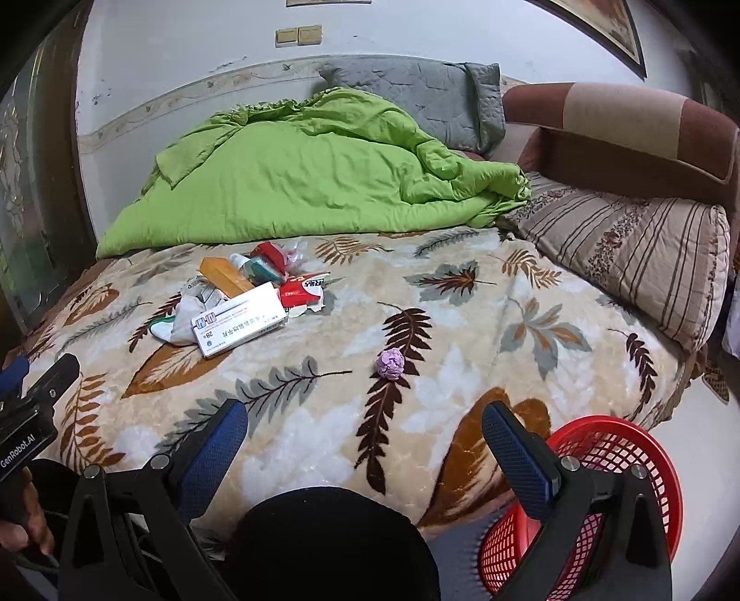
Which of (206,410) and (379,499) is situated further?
(206,410)

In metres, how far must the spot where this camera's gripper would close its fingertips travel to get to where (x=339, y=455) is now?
0.115

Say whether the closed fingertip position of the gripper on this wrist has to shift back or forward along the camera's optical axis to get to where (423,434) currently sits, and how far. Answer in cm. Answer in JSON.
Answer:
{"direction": "forward", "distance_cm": 9.6}

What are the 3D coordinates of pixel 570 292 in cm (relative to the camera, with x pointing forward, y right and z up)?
(40.5, 36.1, 4.7)

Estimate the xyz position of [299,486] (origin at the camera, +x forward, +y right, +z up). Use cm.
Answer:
(19.3, -5.3, -13.3)

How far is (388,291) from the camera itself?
418 millimetres

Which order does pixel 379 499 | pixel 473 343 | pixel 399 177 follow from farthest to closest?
1. pixel 399 177
2. pixel 473 343
3. pixel 379 499

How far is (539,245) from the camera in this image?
0.544 metres

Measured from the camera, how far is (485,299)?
0.396 meters

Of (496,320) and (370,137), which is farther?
(370,137)

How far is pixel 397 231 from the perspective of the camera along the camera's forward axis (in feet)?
2.097

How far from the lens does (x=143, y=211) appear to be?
1.914 feet

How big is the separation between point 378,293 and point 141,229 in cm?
68.8

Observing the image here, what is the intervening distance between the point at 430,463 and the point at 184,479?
0.198 meters

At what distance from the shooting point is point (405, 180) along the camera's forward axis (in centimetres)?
71.1

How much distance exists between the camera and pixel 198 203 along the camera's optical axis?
0.605 meters

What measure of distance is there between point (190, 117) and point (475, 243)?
1.121 meters

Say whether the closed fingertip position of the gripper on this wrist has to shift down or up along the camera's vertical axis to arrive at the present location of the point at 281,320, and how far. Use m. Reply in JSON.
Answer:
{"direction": "up", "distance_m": 0.035}

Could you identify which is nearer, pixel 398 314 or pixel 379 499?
pixel 379 499

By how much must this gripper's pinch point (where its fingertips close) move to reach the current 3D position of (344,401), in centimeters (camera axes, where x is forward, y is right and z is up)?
(12.3, -2.0, -3.9)

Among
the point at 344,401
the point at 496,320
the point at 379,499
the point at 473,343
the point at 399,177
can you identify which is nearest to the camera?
the point at 379,499

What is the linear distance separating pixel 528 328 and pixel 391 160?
0.611 meters

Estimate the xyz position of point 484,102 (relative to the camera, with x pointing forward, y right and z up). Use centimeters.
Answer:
(70.0, 40.9, 74.7)

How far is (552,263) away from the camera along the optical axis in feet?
1.651

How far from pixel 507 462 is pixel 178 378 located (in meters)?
0.321

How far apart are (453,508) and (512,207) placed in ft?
2.304

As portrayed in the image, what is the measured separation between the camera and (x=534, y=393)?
0.248 metres
